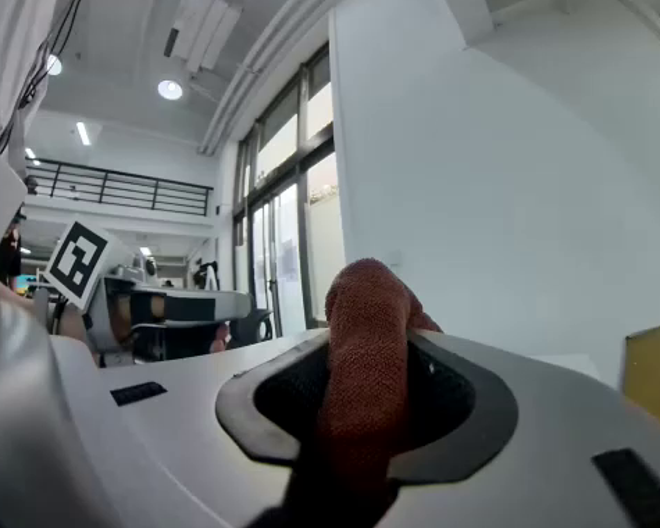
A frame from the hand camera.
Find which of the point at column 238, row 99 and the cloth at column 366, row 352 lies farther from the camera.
point at column 238, row 99
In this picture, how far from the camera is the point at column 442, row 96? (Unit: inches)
31.4
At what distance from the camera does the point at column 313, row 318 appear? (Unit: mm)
2143
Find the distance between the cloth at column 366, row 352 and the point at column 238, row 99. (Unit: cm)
495.7
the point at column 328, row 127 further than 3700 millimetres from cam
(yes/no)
No
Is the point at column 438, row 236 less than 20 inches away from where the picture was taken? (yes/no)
No
